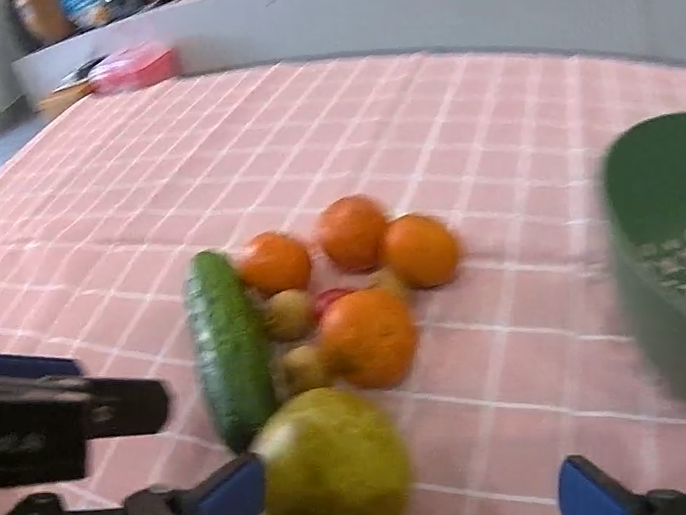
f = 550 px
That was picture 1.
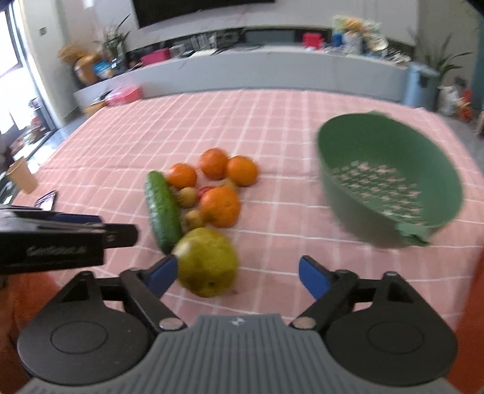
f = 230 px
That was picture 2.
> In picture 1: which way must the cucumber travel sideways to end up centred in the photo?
right
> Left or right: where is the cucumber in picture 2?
left
